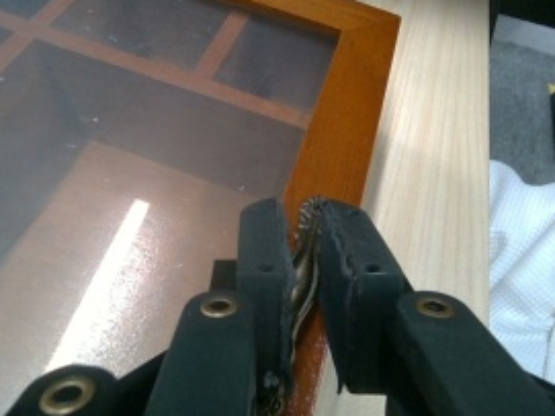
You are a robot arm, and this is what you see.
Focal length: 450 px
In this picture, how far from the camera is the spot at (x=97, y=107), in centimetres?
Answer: 18.4 cm
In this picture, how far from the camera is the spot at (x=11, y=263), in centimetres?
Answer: 14.3 cm
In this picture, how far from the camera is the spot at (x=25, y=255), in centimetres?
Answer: 14.7 cm
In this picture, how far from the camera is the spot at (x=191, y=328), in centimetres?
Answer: 6.6 cm
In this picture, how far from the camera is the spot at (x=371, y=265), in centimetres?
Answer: 8.0 cm
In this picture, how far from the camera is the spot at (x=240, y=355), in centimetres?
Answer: 6.1 cm
